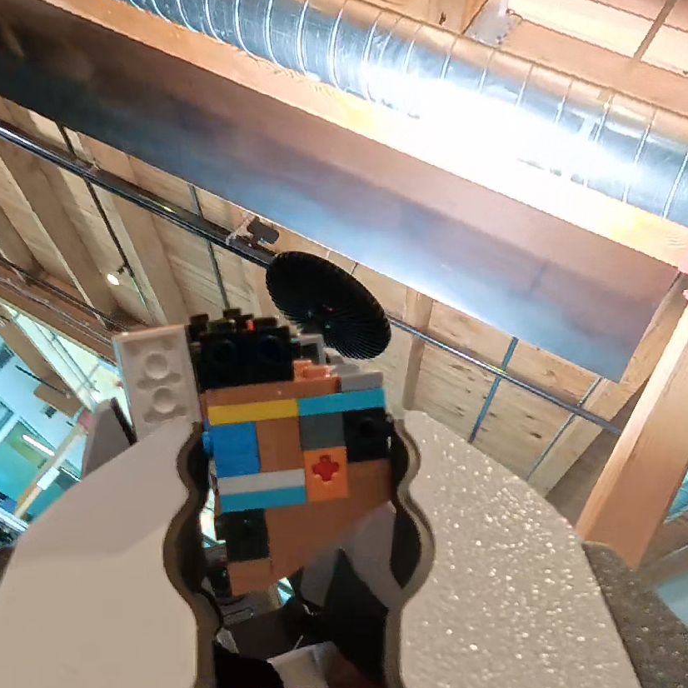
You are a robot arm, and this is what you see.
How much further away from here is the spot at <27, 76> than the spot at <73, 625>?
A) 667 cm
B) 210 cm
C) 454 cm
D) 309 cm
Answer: D
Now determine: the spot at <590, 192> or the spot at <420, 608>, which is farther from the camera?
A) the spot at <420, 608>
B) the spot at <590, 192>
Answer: B
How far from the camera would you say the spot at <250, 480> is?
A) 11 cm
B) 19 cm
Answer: A
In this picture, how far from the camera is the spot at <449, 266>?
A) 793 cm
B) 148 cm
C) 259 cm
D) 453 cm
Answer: C
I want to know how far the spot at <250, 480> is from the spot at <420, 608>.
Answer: 4 cm
